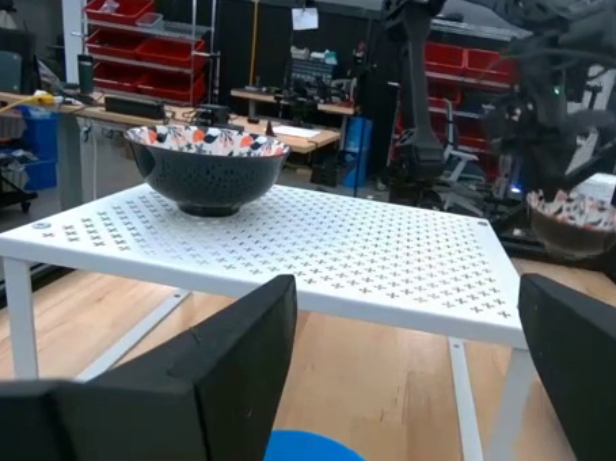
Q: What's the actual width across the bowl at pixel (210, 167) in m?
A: Looks like 0.10 meters.
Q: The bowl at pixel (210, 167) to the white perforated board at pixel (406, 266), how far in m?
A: About 0.15 meters, straight-line.
